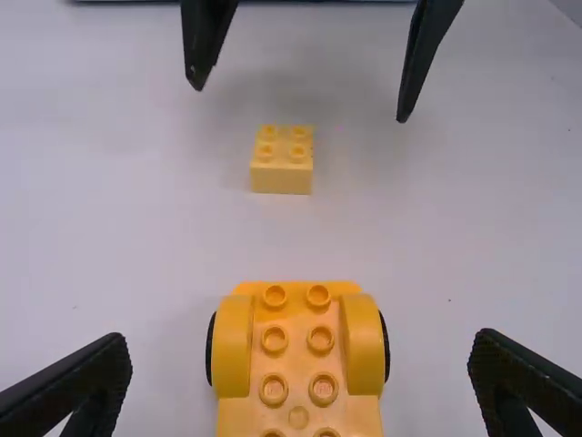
1. Using the camera on my hand, how far up or down is the yellow wheeled chassis @ column 300, row 391 from where I point? Use centimeters.
down: 2.6 cm
2. Tell me how much farther the gripper must advance to line up with the yellow wheeled chassis @ column 300, row 391. Use centimeters.
roughly 0.8 cm
